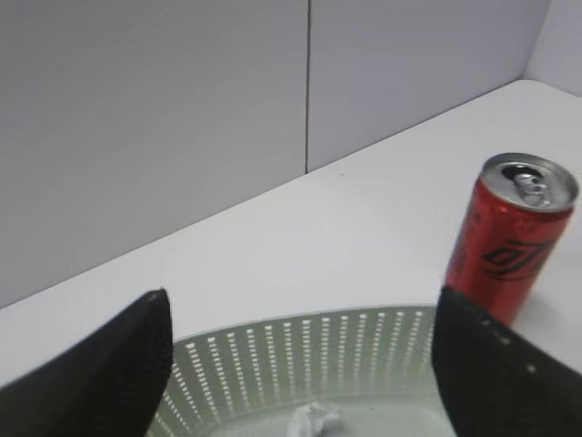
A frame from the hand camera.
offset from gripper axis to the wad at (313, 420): 0.4 inches to the right and 6.4 inches down.
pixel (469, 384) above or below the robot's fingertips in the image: Below.
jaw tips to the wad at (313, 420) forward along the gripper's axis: 4.9 inches.
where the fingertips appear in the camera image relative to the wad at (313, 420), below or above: Above.
